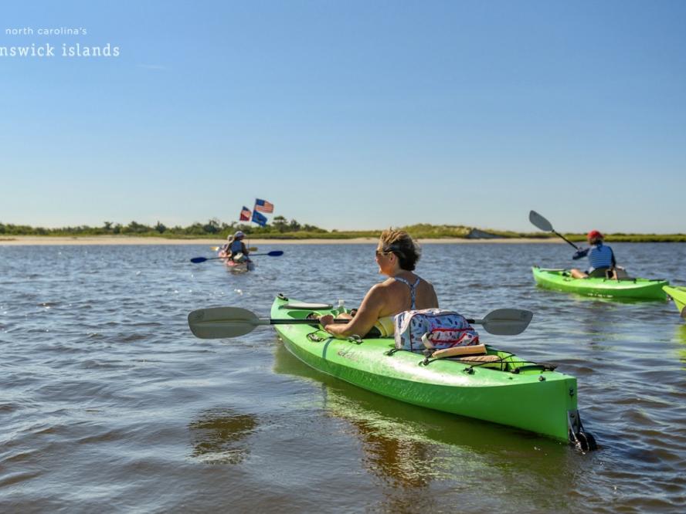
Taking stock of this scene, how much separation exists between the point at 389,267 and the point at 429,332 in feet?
2.53

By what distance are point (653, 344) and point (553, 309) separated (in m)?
4.30

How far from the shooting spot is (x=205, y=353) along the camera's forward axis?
839 centimetres

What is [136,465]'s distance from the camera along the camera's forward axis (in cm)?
428

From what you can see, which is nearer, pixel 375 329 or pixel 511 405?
pixel 511 405

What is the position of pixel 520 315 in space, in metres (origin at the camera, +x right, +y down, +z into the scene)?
(2.00, 0.66, 7.05)

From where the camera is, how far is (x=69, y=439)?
4812 mm

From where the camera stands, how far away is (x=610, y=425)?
519 cm

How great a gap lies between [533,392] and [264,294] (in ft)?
39.5

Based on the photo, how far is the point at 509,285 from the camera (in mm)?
19513

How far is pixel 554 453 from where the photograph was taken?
4.44 meters

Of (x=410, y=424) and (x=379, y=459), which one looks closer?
(x=379, y=459)

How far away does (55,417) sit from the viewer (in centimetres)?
534

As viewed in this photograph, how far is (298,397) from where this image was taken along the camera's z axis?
6206 millimetres

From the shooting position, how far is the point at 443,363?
528 cm

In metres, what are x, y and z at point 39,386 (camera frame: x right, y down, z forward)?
(-3.14, 1.34, 6.38)

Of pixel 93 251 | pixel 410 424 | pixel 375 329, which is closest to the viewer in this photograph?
pixel 410 424

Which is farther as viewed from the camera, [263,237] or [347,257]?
[263,237]

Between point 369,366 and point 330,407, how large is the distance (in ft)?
1.79

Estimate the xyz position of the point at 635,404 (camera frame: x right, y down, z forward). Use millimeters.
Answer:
(2688, 1361, 5749)

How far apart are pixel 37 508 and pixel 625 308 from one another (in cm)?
1224

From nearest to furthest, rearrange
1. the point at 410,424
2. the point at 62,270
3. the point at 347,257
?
the point at 410,424
the point at 62,270
the point at 347,257

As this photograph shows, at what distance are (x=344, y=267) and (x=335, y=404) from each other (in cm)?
2378
